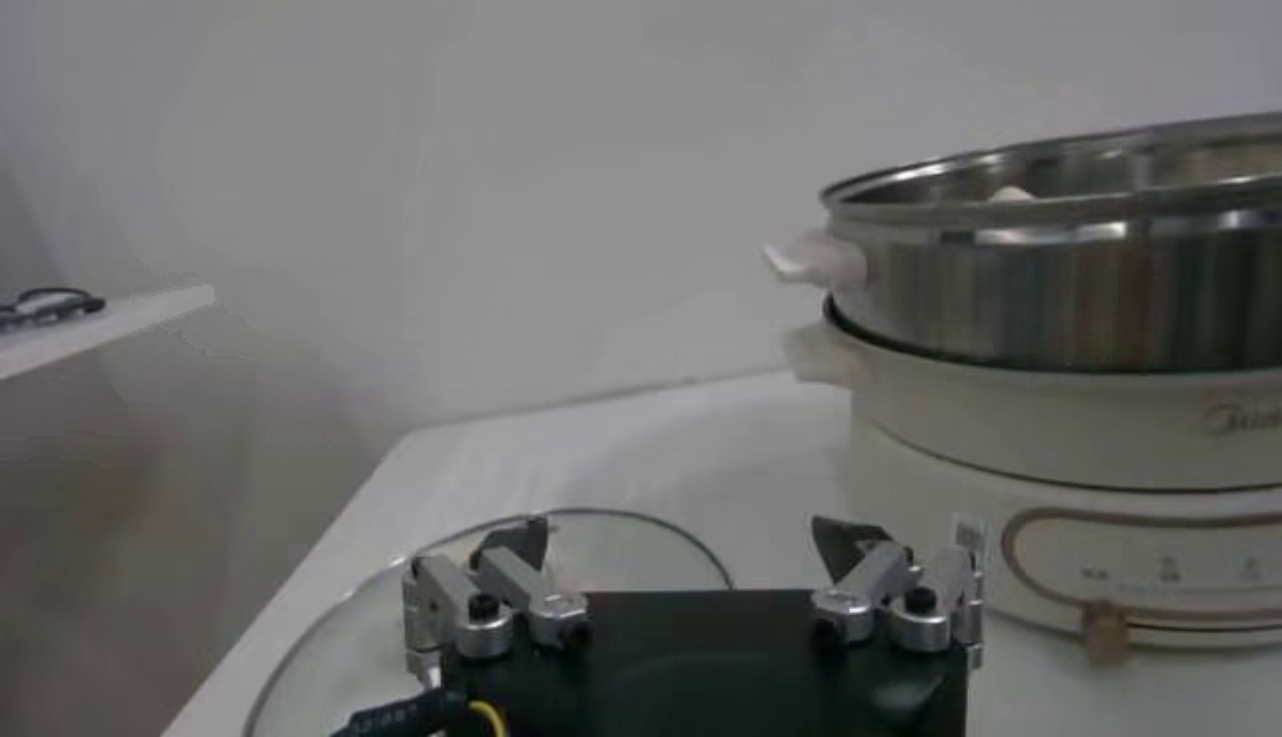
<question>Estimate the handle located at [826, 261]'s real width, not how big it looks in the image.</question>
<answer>5.4 cm</answer>
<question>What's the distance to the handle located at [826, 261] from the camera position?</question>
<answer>34.9 cm</answer>
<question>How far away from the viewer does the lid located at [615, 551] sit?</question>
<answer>46.3 cm</answer>
